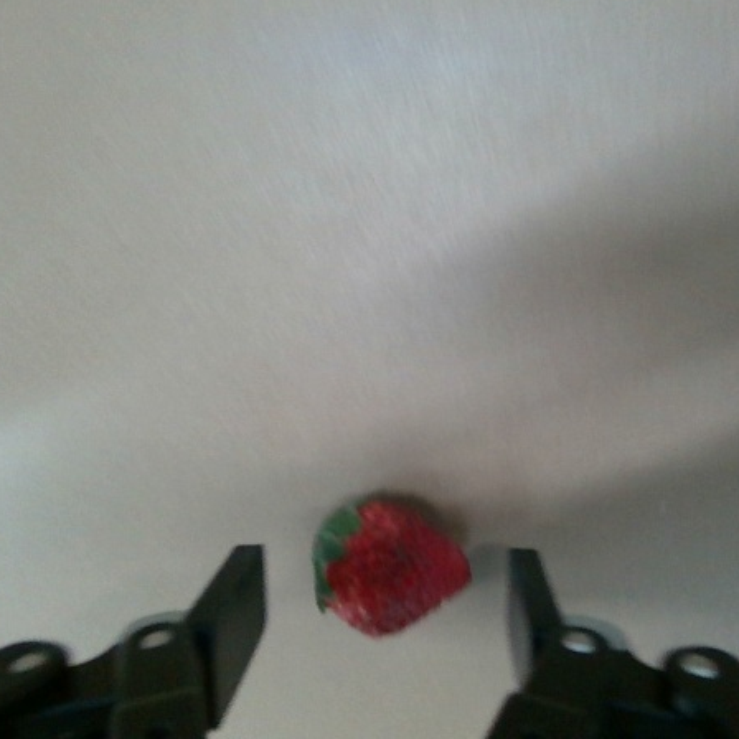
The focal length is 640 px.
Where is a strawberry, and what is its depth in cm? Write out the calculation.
Pixel: (385, 566)
Edges: (317, 602), (435, 529)
Apparent size = sqrt((435 - 317)^2 + (602 - 529)^2) = 139 px
Physical size ≈ 3.6 cm
Distance = focal length * physical size / apparent size = 640 * 3.6 / 139 = 16.6 cm
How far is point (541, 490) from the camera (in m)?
0.160
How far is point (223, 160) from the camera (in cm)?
16.3
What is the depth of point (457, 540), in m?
0.171
